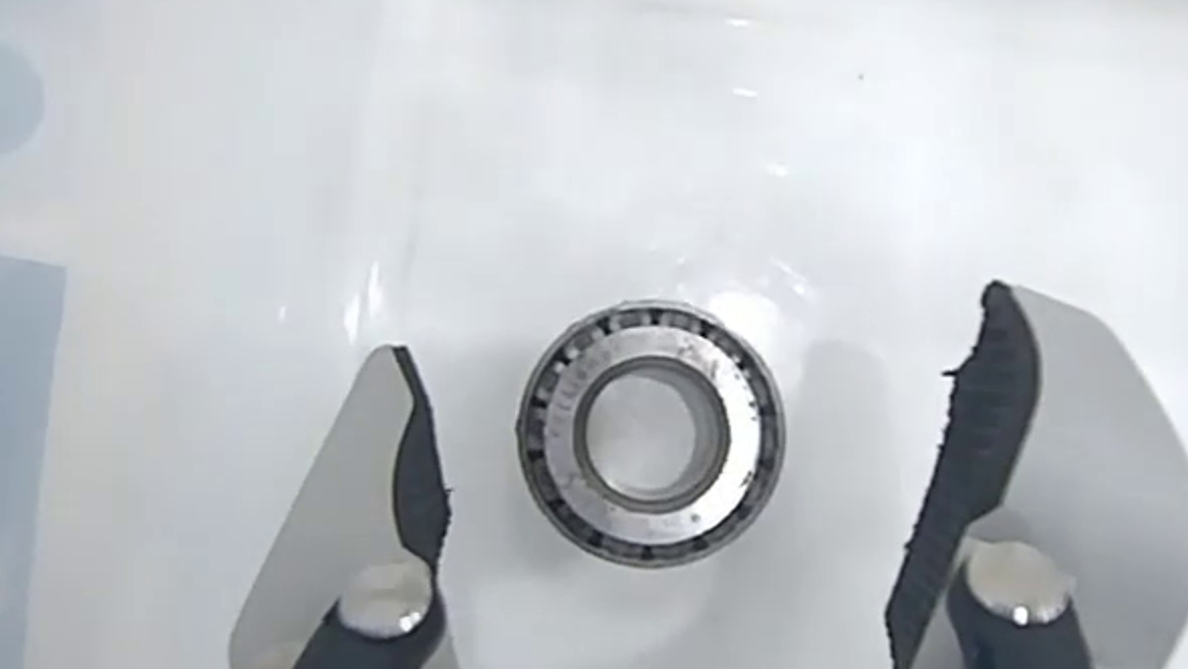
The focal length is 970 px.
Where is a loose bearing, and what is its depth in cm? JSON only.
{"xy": [655, 432], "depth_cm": 14.8}
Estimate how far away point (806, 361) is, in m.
0.15
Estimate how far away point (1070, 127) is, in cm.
15.7
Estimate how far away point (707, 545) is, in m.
0.14
